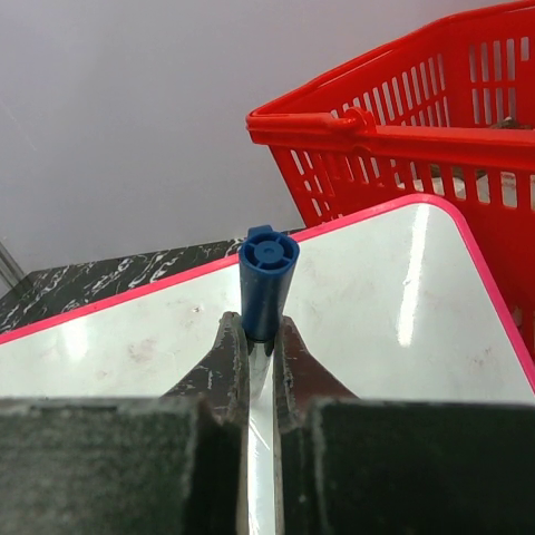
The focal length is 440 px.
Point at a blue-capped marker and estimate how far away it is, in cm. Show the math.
Position in the image: (269, 253)
Edge pixels: (240, 277), (287, 290)
Span in pixels = √((287 - 240)² + (290 - 277)²) = 49 px
Actual span ≈ 1.2 cm
Distance = focal length · actual span / span in pixels = 440 · 1.2 / 49 = 10.8 cm
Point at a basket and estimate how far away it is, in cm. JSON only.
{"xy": [358, 139], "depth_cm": 29.1}
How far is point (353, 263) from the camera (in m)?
0.214
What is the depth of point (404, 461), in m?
0.031
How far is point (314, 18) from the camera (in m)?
0.528
